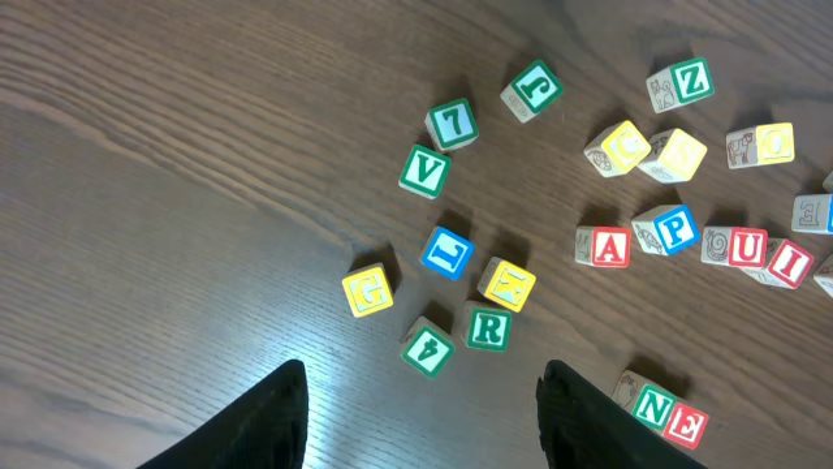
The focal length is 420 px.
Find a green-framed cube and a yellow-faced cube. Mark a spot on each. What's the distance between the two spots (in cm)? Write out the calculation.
Green-framed cube: at (426, 170), depth ≈ 30.4 cm
Yellow-faced cube: at (366, 285), depth ≈ 30.4 cm
Gap in the image plane ≈ 9.3 cm
Depth gap = 30.4 - 30.4 = 0.0 cm
Total distance = √(gap in the image plane² + depth gap²) = √(9.3² + 0.0²) = 9.3 cm
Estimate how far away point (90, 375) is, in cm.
32.4
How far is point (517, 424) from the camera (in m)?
0.348
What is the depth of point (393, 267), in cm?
33.5
